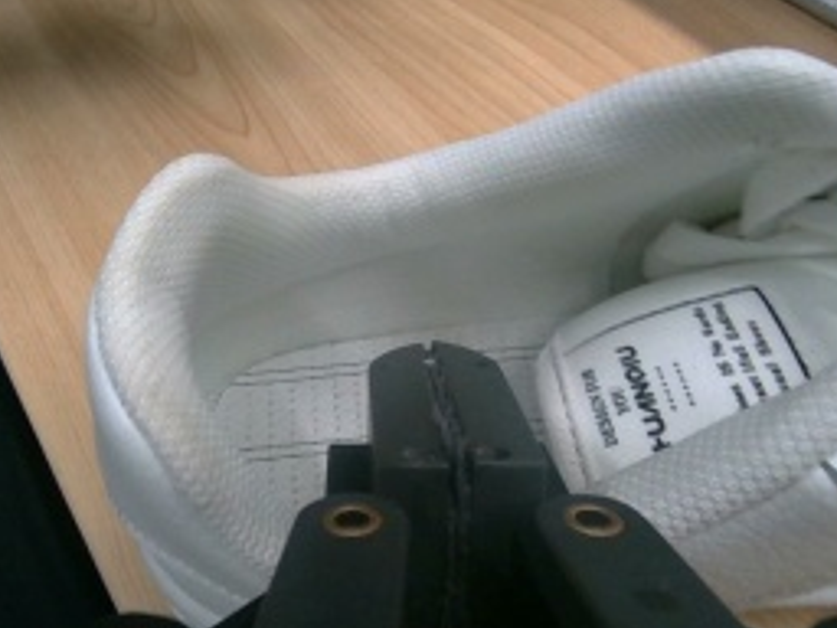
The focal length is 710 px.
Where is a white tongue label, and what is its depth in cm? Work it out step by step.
Location: (698, 358)
Edge pixels: (577, 414), (780, 324)
Apparent size = √((780 − 577)² + (414 − 324)²) = 222 px
Physical size ≈ 4.3 cm
Distance = focal length × physical size ÷ apparent size = 710 × 4.3 ÷ 222 = 13.8 cm
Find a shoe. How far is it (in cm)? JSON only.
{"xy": [694, 207], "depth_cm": 14.4}
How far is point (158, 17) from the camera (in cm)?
27.5
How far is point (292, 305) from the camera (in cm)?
16.6
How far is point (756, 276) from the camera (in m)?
0.14
